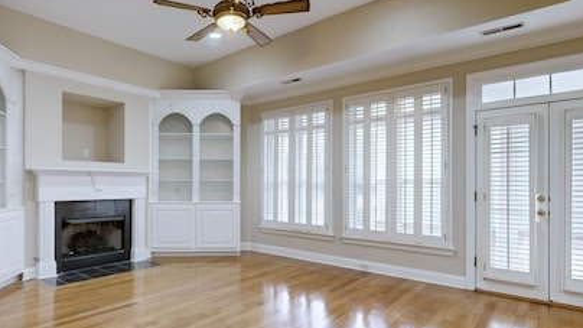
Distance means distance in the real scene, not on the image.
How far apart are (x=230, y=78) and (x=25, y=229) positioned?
3681mm

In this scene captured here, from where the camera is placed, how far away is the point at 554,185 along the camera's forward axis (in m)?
4.30

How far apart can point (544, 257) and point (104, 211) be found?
536cm

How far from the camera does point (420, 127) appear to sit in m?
5.12

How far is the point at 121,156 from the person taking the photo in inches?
213

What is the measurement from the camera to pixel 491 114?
468 centimetres

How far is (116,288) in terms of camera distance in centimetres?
397

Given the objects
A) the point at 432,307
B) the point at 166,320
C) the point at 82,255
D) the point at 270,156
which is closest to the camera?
the point at 166,320

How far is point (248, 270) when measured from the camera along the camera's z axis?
201 inches

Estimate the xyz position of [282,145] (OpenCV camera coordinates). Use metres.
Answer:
(-0.21, -0.30, 6.39)

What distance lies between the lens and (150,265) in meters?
5.16

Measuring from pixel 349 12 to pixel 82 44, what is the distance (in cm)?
355

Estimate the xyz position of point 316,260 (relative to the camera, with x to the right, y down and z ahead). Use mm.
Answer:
(341, 1495, 5846)

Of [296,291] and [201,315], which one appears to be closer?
[201,315]

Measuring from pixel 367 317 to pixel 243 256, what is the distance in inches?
117

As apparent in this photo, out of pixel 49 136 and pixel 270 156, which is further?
pixel 270 156

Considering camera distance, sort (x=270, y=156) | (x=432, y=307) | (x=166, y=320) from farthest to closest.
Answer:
(x=270, y=156)
(x=432, y=307)
(x=166, y=320)

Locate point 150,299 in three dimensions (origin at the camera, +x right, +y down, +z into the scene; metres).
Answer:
(-1.47, 1.41, 3.65)

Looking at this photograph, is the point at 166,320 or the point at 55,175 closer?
the point at 166,320

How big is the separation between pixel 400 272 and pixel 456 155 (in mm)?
1621

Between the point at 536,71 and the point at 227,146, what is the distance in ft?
14.0

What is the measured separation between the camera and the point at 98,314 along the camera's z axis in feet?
10.3

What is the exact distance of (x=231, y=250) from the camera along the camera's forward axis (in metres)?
6.07
